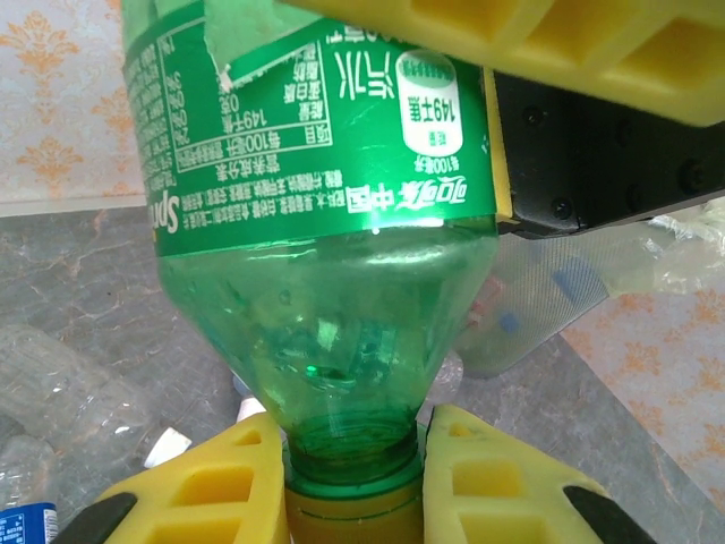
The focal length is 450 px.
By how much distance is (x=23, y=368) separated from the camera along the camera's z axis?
311mm

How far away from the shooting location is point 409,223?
2.30 inches

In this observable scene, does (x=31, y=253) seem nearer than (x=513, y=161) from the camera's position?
No

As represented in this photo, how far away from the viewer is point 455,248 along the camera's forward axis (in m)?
0.063

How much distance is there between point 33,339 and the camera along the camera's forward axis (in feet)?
1.072

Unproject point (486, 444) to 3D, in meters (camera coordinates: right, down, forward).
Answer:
(0.022, 0.029, 0.075)

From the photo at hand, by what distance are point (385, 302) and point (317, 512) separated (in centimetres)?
3.5

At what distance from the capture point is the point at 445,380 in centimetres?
45.9

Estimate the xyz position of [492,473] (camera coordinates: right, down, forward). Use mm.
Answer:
(22, 32, 71)

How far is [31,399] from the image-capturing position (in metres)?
0.306

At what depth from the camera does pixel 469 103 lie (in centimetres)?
6.5

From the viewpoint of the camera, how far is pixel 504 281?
17.37 inches

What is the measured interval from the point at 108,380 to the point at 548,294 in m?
0.391

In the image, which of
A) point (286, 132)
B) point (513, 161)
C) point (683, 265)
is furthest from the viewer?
point (683, 265)

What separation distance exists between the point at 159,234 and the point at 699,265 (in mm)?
448

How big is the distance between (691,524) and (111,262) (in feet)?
2.382

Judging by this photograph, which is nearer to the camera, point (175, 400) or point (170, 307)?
point (175, 400)

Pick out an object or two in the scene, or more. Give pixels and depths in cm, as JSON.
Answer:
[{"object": "yellow cap", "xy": [351, 515], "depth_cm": 6.6}]
